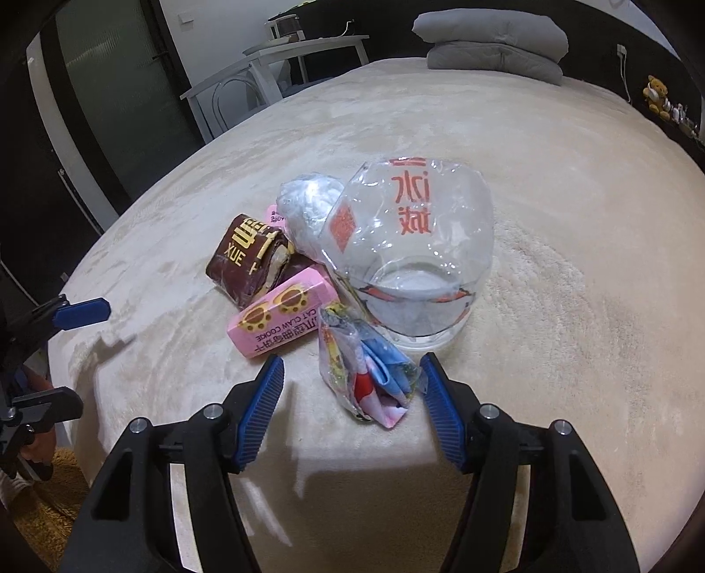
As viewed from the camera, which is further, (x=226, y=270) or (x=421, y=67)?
(x=421, y=67)

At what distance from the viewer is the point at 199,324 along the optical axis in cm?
17.5

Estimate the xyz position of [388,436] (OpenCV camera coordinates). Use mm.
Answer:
(17, 63, 106)

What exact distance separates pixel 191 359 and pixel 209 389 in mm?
31

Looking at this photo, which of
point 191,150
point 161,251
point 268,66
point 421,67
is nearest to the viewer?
point 161,251

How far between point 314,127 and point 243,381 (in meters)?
0.400

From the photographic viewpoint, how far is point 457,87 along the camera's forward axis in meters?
0.456

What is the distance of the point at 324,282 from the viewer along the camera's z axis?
14.4 cm

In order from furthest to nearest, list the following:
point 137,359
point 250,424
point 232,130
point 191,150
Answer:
1. point 191,150
2. point 232,130
3. point 137,359
4. point 250,424

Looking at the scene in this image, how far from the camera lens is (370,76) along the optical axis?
2.530ft

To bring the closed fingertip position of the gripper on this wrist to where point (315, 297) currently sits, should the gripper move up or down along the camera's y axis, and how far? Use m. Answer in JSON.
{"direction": "up", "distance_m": 0.034}

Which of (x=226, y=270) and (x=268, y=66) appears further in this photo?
(x=268, y=66)

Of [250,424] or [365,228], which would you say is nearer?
[250,424]

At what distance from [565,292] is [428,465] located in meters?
0.120

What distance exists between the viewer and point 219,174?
34.9cm

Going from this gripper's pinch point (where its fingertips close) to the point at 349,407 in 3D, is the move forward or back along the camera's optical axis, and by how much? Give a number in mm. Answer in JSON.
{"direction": "back", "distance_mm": 21}

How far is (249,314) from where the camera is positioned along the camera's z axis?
14.0cm

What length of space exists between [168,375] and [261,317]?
91 mm

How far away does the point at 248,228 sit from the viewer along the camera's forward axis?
0.171 metres

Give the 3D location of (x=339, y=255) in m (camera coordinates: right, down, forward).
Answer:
(-0.003, -0.014, 0.101)

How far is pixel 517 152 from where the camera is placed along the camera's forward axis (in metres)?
0.217

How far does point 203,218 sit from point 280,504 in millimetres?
284

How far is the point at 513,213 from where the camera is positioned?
166 millimetres

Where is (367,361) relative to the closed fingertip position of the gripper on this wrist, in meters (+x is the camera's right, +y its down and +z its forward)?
(0.006, -0.011, -0.032)

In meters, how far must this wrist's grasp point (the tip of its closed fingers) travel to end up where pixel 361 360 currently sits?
0.034

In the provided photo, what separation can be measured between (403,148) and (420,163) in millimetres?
170

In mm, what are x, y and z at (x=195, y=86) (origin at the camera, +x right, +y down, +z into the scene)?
(-679, -915, 789)
